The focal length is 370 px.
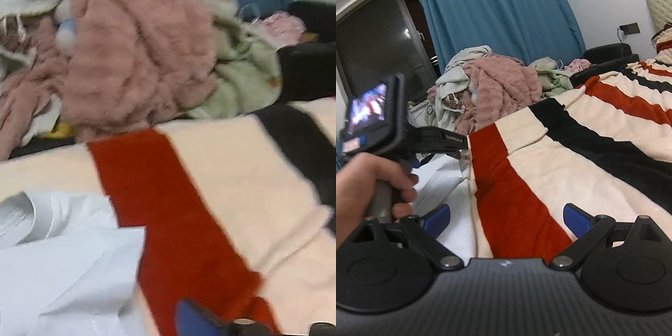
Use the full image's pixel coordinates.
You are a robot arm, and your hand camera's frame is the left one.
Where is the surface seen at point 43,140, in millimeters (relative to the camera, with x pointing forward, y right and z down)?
(849, -299, -70)

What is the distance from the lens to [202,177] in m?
0.330

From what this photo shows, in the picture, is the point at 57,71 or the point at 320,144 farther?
the point at 57,71

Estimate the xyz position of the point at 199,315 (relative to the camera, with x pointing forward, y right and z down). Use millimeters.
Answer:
(119, 12, 50)

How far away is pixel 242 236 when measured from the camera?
0.270 m

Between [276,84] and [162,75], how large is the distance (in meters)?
0.337

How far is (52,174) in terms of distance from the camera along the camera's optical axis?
1.067 ft

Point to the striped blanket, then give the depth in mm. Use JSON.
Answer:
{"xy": [305, 188], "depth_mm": 319}

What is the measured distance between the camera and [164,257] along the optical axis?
0.813 ft

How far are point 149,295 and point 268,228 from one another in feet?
0.368

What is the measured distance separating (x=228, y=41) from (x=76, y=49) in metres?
0.510

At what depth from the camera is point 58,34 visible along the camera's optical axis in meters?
0.814

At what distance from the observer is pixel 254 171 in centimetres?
33.5

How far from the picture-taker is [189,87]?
959 mm

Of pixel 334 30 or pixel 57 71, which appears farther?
pixel 334 30

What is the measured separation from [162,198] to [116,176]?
0.161 ft

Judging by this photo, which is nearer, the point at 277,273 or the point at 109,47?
the point at 277,273

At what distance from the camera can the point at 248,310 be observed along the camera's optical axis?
208 mm
